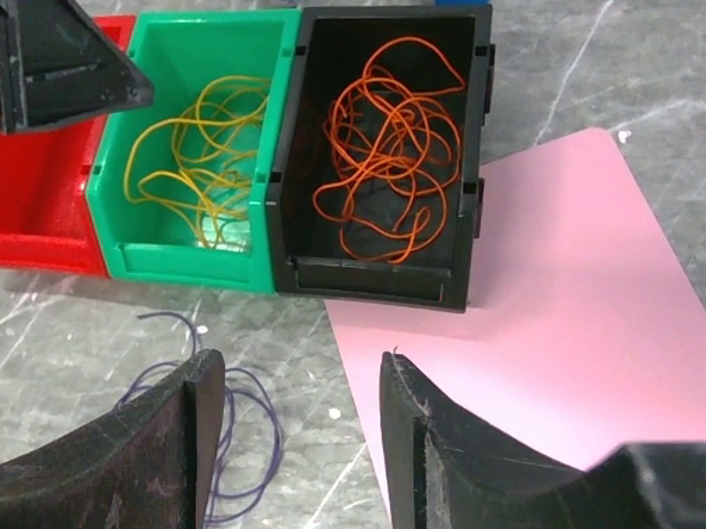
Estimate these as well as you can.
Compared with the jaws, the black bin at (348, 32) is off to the right.
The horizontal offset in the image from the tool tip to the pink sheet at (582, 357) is 16.2cm to the right.
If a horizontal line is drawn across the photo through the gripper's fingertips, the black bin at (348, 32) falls above it.
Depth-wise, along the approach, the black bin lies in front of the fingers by 29.7cm.
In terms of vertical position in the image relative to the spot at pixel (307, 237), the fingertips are further down.
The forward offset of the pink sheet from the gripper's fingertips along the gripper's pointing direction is 12.6cm.
